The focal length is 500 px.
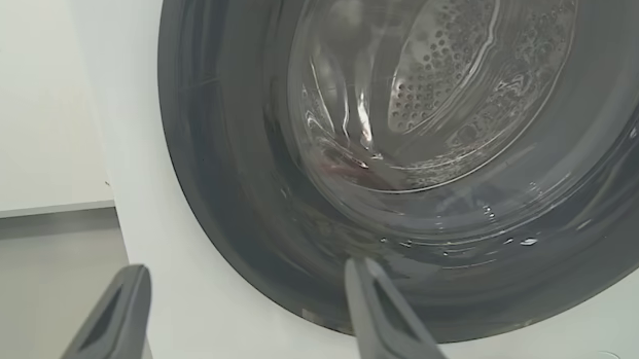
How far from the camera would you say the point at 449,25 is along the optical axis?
448 millimetres

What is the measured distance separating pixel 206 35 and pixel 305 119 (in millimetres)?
117

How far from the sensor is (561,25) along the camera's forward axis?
18.19 inches

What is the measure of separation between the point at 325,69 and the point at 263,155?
0.283 ft

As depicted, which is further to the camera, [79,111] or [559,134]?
[79,111]

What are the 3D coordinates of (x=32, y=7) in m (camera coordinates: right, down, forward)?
(-0.530, -0.322, 0.888)

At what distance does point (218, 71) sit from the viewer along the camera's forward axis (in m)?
0.362

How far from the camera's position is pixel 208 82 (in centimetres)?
36.1

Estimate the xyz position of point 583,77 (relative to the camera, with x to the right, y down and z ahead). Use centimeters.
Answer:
(22.5, -8.7, 48.4)

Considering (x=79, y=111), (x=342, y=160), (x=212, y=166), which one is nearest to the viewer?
(x=212, y=166)

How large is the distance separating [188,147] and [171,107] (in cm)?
3.3

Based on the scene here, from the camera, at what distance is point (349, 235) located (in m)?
0.466

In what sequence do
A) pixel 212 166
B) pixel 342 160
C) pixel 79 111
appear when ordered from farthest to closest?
pixel 79 111, pixel 342 160, pixel 212 166

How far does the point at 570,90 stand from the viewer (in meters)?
0.492

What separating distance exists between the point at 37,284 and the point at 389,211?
0.796 meters

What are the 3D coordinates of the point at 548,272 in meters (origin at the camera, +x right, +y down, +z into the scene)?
(0.208, 0.087, 0.498)

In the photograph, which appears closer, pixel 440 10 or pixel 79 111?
pixel 440 10

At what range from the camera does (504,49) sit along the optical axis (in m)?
0.469

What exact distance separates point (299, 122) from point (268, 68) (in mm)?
58

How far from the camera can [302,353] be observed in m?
0.523

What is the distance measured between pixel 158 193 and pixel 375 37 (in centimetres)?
21.9

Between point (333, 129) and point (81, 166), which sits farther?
point (81, 166)

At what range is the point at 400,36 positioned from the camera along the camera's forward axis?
1.448ft
